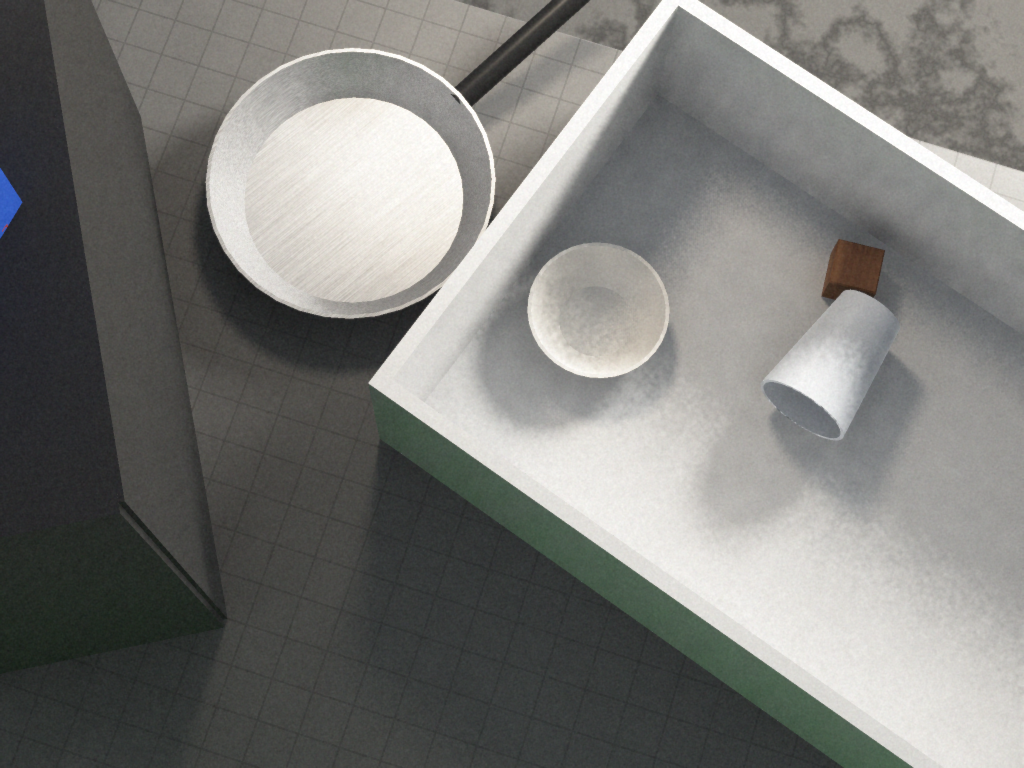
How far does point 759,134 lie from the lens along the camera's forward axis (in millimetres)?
1559

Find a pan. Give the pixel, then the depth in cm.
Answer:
[359, 175], 159.1 cm

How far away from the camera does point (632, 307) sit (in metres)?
1.56

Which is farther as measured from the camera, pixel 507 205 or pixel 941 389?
pixel 941 389

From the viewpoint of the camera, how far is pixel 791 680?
4.324 feet

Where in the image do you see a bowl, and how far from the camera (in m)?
[598, 310], 1.560 m

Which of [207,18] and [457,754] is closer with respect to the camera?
[457,754]

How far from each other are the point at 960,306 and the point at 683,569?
0.33m

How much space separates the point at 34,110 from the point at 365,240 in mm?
490

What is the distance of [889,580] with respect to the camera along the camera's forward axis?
1.51 metres

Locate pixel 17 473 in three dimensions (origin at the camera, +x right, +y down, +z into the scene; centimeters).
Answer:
(-28.0, 5.1, 105.5)

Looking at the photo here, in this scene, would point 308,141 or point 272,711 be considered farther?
point 308,141

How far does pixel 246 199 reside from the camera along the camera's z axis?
1583 mm

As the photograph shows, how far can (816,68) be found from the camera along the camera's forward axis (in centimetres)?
240.7

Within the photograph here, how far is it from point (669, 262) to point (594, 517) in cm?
23.0

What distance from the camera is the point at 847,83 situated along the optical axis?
7.882 feet

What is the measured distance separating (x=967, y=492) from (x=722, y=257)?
28.1 centimetres

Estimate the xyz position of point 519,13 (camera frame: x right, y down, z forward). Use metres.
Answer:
(0.010, -0.481, 2.420)

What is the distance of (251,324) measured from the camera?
5.111 feet
